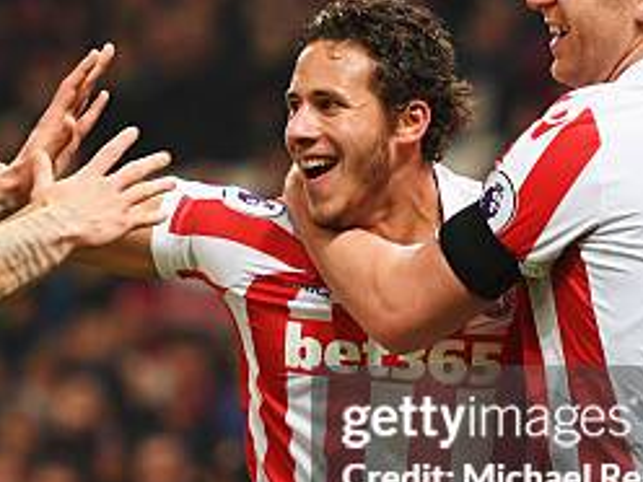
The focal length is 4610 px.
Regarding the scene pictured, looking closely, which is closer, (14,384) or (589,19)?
(589,19)

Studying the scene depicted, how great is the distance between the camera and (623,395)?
904 centimetres

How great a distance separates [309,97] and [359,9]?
277mm

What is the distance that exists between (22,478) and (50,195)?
12638 mm

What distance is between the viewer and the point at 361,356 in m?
9.99

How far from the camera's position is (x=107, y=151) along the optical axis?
31.3 ft

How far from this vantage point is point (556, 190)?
8.93m

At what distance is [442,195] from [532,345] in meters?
0.86

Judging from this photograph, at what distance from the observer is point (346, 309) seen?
9772mm

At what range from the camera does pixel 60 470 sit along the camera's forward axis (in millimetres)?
21325

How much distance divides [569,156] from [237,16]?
64.5 feet

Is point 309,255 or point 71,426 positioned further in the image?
point 71,426

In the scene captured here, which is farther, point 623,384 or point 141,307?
point 141,307

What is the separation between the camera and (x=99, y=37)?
3065cm

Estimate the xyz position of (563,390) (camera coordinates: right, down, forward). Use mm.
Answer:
(482, 297, 9191)

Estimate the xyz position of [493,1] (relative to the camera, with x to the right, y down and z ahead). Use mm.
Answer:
(971, -1351, 26009)

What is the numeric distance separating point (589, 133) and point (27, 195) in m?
1.50

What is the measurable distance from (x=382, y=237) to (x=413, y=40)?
0.44 metres

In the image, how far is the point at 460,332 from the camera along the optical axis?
9881mm

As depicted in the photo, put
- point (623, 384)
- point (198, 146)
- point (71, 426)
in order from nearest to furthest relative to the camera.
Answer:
point (623, 384), point (71, 426), point (198, 146)

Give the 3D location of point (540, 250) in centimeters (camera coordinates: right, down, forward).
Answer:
(43, 2, 900)

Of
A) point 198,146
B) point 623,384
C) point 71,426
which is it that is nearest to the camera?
point 623,384

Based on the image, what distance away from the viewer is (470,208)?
9172mm
